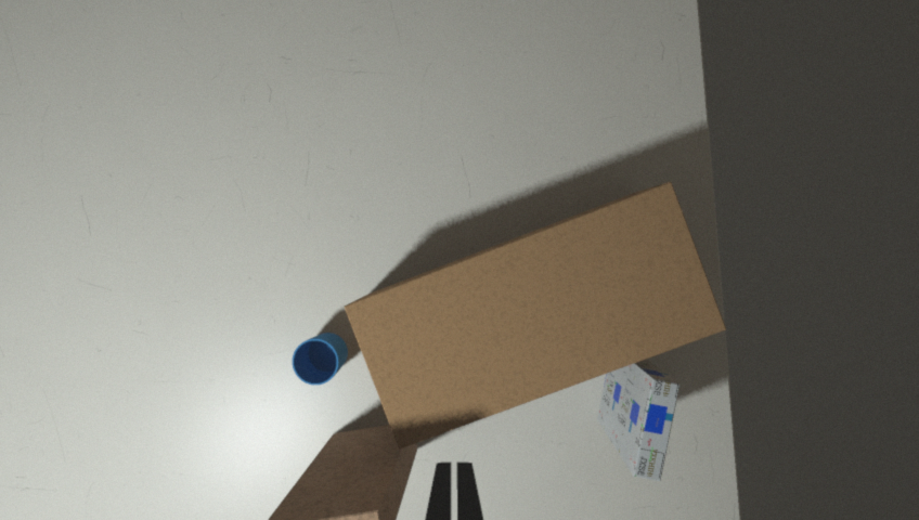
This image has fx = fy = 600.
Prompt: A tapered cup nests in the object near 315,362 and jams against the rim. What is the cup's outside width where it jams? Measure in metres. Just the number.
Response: 0.036

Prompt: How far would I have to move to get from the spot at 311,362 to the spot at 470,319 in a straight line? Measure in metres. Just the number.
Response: 0.180

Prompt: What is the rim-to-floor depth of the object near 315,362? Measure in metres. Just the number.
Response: 0.038

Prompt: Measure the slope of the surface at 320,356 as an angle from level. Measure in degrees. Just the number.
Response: 0

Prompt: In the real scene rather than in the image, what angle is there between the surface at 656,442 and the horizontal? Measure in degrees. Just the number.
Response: 0

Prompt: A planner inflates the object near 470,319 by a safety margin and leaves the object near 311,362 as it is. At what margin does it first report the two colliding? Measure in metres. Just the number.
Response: 0.034

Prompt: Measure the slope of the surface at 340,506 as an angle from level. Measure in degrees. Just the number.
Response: 90

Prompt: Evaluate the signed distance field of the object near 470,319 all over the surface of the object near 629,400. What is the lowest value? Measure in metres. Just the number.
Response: 0.005

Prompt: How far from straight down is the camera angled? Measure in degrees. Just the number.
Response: 3

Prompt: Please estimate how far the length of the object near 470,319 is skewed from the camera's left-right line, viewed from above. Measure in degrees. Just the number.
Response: 21

